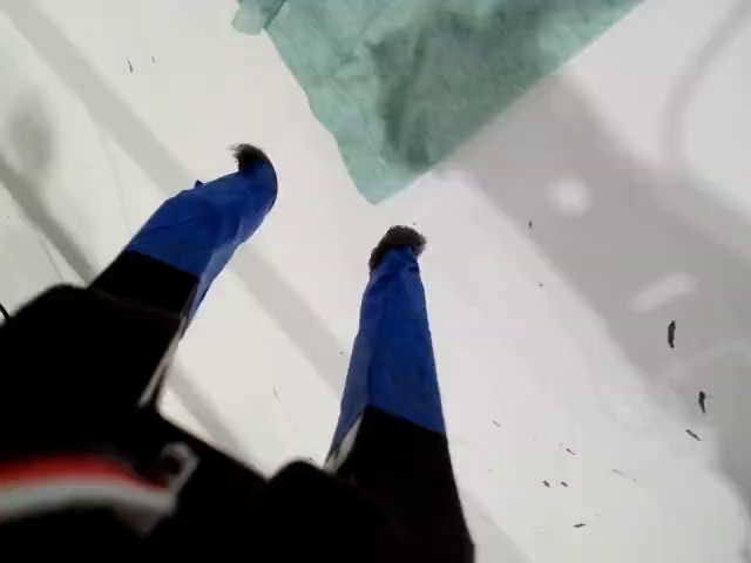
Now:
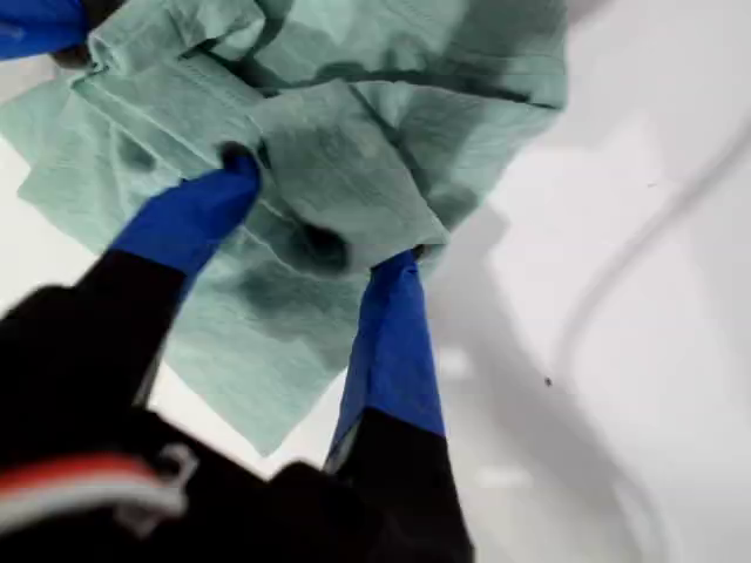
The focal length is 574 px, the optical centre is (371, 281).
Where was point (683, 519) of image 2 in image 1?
out of view
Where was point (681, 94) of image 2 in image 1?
out of view
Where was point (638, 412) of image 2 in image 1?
out of view
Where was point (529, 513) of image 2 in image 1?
out of view
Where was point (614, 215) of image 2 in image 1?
out of view
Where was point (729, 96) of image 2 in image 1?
out of view
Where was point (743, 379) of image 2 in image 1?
out of view
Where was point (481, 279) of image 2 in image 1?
out of view
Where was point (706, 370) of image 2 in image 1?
out of view
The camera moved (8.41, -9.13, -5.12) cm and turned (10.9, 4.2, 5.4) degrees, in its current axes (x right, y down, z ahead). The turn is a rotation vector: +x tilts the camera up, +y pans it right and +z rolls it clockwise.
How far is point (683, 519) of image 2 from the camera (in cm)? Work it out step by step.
Same point in image 1: out of view, so can't triangulate
Depth ≈ 18.8 cm
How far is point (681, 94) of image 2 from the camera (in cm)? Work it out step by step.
Same point in image 1: out of view, so can't triangulate
Depth ≈ 14.7 cm
